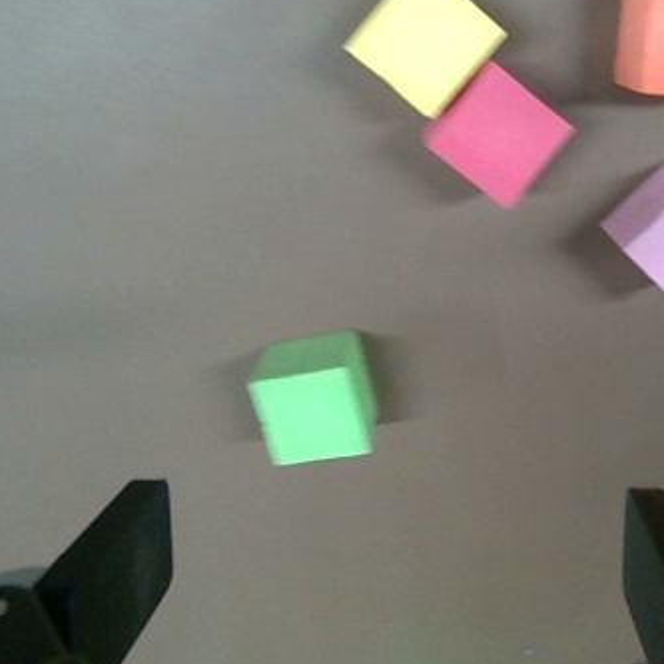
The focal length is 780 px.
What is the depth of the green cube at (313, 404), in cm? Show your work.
Real size: about 8.1 cm
Edges: (301, 339), (325, 460)
Apparent size = sqrt((325 - 301)^2 + (460 - 339)^2) = 123 px
Distance = focal length * real size / apparent size = 780 * 8.1 / 123 = 51.4 cm
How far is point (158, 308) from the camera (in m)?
0.512
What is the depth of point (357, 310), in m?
0.518
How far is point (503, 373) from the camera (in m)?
0.535
